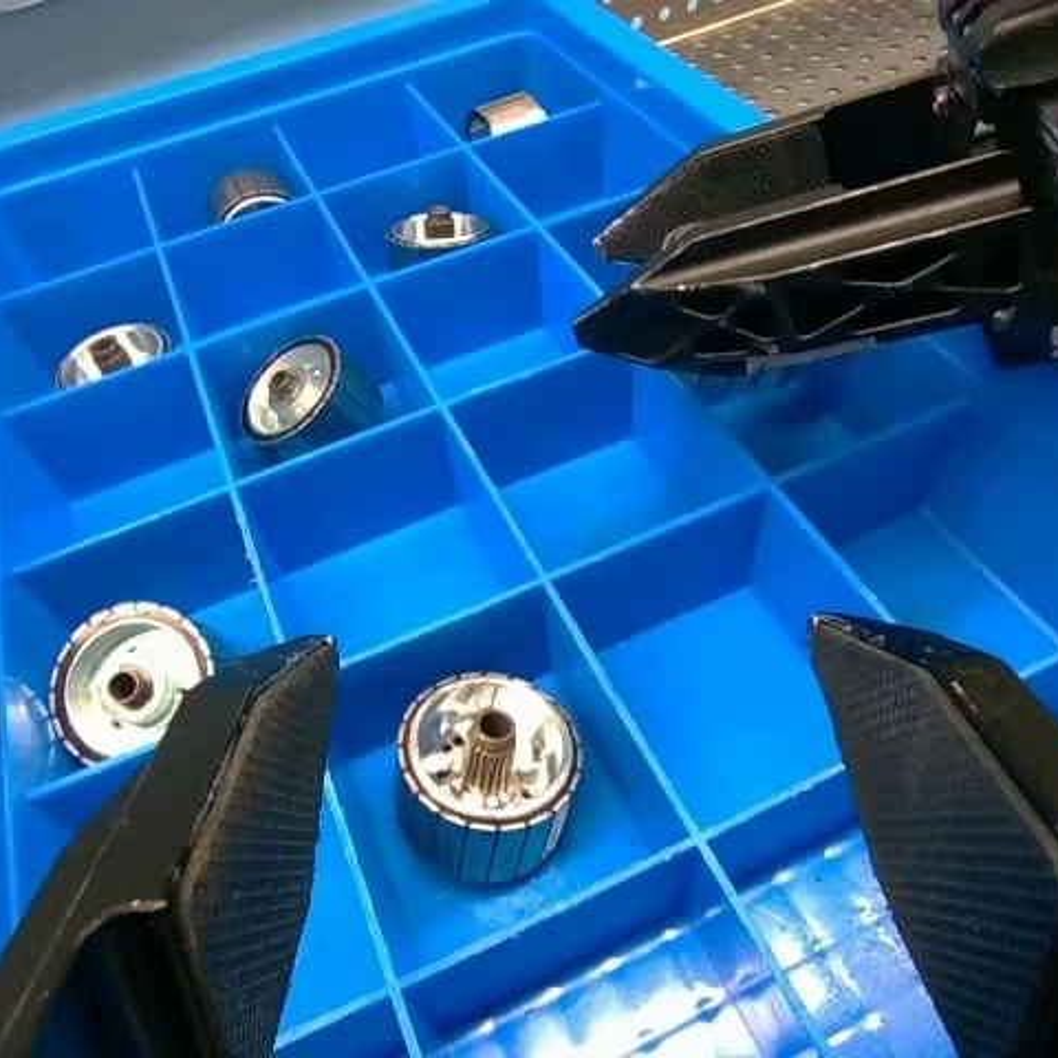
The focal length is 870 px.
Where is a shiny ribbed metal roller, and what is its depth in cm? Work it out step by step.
Location: (486, 748)
Opposite edges: (489, 673), (489, 880)
Apparent span = 880 - 673 = 207 px
True span ≈ 4.0 cm
Depth = focal length * true span / apparent span = 870 * 4.0 / 207 = 16.8 cm
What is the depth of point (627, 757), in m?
0.167
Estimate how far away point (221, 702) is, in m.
0.080
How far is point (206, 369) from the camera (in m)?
0.227
